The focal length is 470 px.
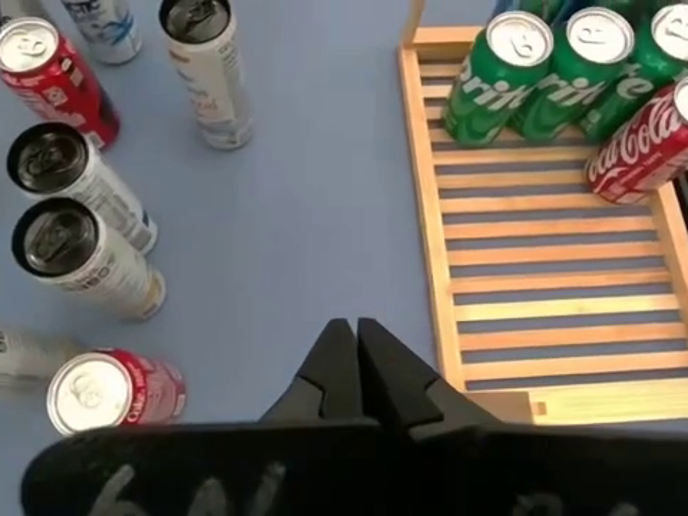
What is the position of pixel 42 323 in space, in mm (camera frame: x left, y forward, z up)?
(279, 406, -60)

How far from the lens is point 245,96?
42.4 centimetres

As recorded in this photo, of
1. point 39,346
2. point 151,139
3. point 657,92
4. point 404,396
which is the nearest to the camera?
point 404,396

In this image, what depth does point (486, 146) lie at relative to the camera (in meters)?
0.495

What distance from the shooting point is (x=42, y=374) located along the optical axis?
0.327 m

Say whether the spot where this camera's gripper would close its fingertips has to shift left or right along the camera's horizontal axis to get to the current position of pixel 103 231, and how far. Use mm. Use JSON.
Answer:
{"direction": "left", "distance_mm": 157}

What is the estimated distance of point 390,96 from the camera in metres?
0.512

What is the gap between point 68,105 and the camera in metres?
0.386

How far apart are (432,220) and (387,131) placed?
115 millimetres

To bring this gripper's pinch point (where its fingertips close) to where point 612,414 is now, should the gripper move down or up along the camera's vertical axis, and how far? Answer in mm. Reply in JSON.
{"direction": "down", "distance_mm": 66}

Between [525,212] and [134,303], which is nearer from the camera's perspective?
[134,303]

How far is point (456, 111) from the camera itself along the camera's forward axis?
1.494 ft

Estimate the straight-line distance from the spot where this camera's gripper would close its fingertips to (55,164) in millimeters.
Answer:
280

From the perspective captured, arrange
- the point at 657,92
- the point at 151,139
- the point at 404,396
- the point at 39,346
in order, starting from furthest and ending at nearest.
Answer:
the point at 151,139
the point at 657,92
the point at 39,346
the point at 404,396

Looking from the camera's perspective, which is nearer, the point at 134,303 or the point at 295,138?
the point at 134,303

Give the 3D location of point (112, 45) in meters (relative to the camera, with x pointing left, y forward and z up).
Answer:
(0.238, 0.459, 0.219)

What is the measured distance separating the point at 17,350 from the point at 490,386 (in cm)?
37.4

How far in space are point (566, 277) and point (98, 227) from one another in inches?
16.09

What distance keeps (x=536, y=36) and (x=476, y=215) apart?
16.4 centimetres

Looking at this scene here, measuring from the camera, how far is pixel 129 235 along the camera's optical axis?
38.5 centimetres

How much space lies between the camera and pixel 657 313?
45.5cm

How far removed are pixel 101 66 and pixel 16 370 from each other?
351 millimetres

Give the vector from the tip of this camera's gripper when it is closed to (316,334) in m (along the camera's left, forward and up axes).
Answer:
(0.029, 0.319, -0.051)

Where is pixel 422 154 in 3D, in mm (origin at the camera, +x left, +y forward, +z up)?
(-77, 475, 105)

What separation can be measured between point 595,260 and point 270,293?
316 mm

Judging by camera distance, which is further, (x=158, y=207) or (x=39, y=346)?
(x=158, y=207)

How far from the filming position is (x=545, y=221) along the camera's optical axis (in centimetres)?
47.3
